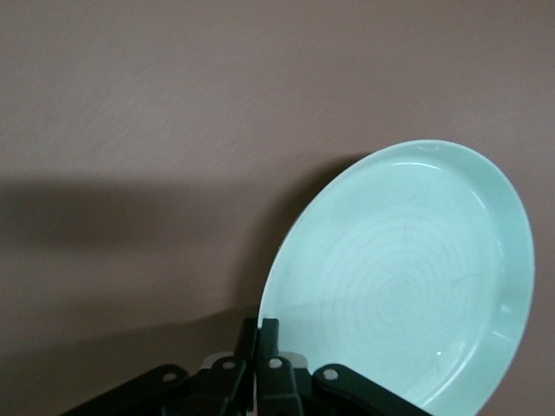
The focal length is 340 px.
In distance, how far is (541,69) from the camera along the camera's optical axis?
0.779 ft

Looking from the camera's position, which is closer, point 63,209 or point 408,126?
point 63,209

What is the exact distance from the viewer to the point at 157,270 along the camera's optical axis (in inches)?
6.00

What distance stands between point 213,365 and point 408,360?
0.13m

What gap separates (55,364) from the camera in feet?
0.46

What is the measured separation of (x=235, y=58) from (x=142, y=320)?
12.7cm

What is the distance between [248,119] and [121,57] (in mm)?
58

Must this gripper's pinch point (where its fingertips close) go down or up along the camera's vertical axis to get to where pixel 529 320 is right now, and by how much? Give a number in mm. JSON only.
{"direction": "down", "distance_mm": 27}

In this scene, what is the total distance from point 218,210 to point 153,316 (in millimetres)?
58

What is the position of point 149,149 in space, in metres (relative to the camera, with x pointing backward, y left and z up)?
(-0.144, 0.056, 0.027)

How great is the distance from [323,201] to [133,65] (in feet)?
0.33

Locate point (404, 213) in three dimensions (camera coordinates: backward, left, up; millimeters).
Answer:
(-174, -65, -1)

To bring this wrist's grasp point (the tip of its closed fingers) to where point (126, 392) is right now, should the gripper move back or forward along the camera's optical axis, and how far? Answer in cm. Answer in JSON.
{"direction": "back", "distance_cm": 6.2}

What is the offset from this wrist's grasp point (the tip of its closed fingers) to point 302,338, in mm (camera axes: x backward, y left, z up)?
(0, -21, 0)

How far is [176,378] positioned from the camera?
10.9 centimetres

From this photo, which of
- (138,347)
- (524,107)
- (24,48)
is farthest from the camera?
(524,107)

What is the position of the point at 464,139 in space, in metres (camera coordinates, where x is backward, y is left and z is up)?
(-0.218, -0.120, 0.047)

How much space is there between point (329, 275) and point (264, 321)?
39 millimetres

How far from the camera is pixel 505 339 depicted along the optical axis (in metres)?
0.20

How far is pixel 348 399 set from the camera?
3.83 inches

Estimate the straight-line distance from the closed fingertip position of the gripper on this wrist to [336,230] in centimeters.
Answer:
6.5

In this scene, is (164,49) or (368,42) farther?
(368,42)

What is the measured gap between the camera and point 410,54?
0.626ft

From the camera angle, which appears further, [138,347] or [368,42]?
[368,42]

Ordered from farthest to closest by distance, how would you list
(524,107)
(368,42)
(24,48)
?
(524,107) → (368,42) → (24,48)

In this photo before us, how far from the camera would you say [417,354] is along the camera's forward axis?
19.6 cm

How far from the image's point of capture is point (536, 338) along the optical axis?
0.28 metres
